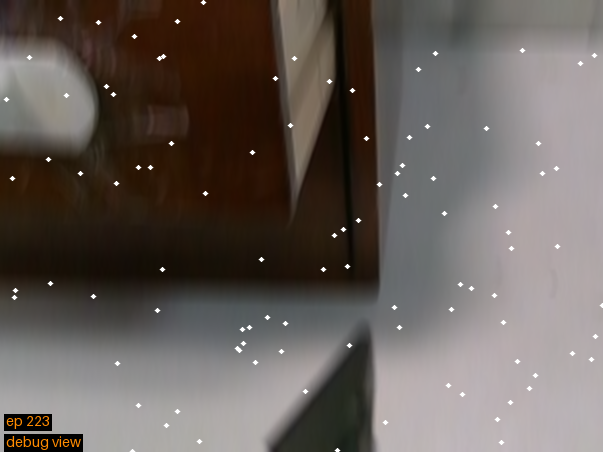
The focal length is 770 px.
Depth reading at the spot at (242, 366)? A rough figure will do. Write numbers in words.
Thirty-six centimetres.
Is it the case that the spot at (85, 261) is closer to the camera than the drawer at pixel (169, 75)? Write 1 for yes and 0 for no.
0
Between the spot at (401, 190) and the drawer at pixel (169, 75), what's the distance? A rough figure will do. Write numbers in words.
Twenty-seven centimetres.
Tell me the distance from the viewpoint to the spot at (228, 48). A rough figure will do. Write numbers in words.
Twenty-one centimetres.
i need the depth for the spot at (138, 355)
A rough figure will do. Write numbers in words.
Thirty-seven centimetres.
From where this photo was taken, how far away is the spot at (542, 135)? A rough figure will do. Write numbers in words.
Fifty-one centimetres.
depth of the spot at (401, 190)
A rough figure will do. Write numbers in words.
Forty-seven centimetres.
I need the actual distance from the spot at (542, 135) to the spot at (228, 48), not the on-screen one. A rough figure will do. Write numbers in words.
Thirty-six centimetres.
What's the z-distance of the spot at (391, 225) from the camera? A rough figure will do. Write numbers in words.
Forty-four centimetres.
